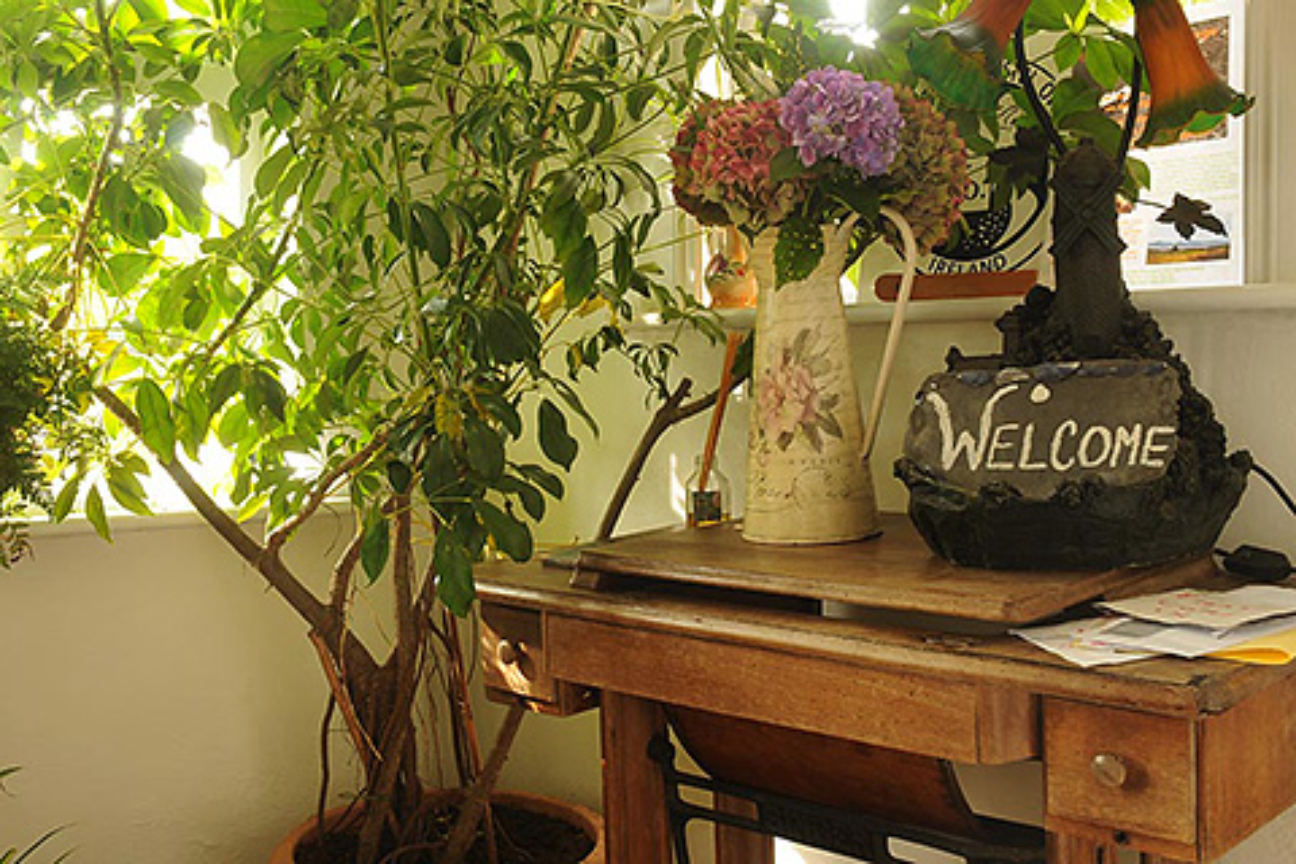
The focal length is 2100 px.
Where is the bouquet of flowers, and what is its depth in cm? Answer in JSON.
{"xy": [822, 163], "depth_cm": 230.5}
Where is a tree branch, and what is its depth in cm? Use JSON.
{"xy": [236, 533], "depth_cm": 290.9}
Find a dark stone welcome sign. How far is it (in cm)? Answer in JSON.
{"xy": [1062, 465], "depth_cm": 220.8}
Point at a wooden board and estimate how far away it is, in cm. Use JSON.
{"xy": [862, 573], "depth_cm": 225.7}
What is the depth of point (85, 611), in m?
3.014
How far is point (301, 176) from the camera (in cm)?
260.4
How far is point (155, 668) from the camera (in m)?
3.105
